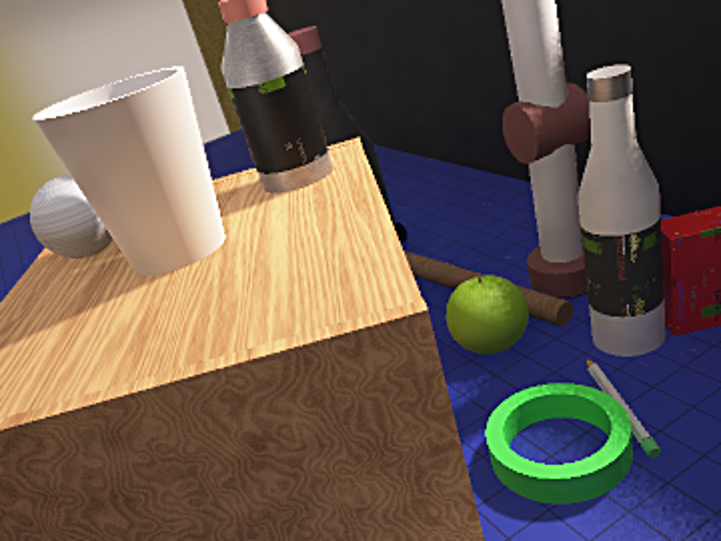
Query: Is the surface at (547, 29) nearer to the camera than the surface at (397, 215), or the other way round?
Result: the surface at (547, 29)
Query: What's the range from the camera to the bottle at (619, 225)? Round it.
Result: roughly 51 cm
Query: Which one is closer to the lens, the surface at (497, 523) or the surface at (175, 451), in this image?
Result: the surface at (175, 451)
